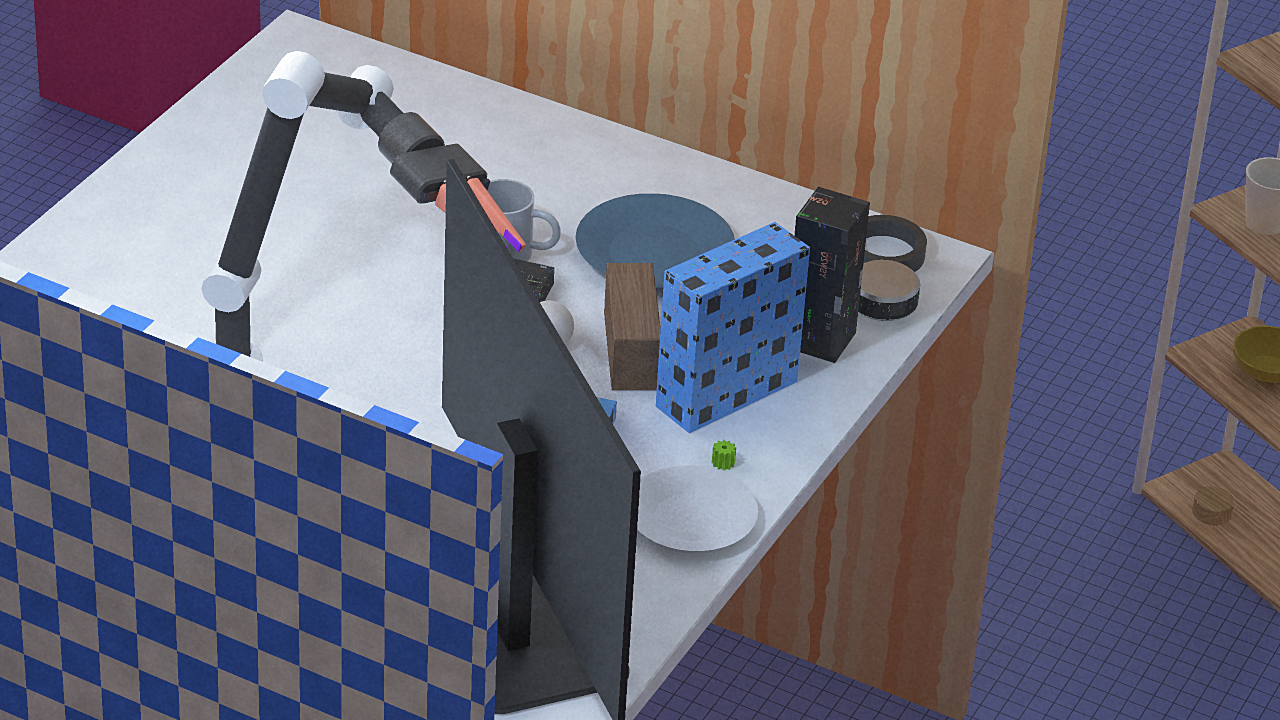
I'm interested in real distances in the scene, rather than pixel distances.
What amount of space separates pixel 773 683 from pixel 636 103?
89.5 cm

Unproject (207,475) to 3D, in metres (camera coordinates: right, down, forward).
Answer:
(-0.408, 0.109, 3.442)

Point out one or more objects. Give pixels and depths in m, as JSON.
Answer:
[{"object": "box", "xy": [731, 326], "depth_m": 4.146}, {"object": "can", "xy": [888, 290], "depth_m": 4.380}]

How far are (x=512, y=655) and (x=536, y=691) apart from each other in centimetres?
6.1

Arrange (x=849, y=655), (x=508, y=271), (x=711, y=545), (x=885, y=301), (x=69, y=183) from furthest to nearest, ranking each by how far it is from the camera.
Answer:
1. (x=69, y=183)
2. (x=849, y=655)
3. (x=885, y=301)
4. (x=711, y=545)
5. (x=508, y=271)

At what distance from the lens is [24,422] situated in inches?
139.02

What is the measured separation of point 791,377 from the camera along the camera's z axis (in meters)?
4.274

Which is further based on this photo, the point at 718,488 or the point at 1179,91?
the point at 1179,91

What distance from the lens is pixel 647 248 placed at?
176.21 inches

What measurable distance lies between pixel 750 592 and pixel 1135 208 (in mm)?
1299

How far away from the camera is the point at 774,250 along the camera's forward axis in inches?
163.62

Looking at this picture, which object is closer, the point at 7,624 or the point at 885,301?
the point at 7,624

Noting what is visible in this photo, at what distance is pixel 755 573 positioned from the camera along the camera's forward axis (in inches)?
202.95

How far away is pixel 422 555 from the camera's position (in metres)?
3.356

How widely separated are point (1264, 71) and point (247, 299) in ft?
5.259

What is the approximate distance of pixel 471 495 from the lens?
328.1 centimetres

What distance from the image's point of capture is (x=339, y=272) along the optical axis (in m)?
4.413

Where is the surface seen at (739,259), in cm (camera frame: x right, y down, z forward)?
(11.3, -11.4, 413.9)
